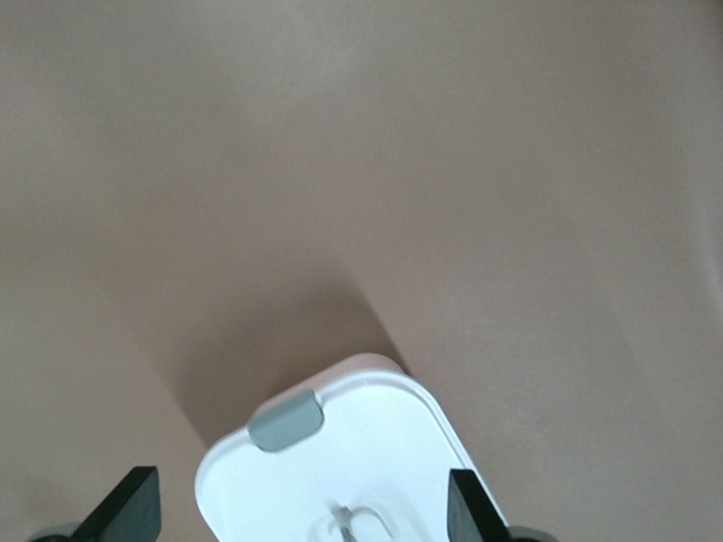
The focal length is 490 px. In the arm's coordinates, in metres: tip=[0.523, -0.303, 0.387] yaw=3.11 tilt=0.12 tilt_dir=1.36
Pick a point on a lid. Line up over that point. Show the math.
Lid: pixel (323, 499)
Where the gripper would land: (332, 294)
Gap right in the image ≈ -0.008 m
Gap up in the image ≈ -0.157 m
Image right, in the arm's axes = (cos(yaw), sin(yaw)) = (cos(3.11), sin(3.11)) = (-1.000, 0.032)
Image up, in the arm's axes = (-sin(yaw), cos(yaw)) = (-0.032, -1.000)
Move = gap right · image right + gap up · image up = -0.008 · (-1.000, 0.032) + (-0.157) · (-0.032, -1.000) = (0.013, 0.157) m
Target = tip + move = (0.523, -0.303) + (0.013, 0.157) = (0.536, -0.146) m
Distance to move = √(0.013² + 0.157²) = 0.158 m
Lined up before moving (within 0.02 m)? 0.158 ≥ 0.02, so no
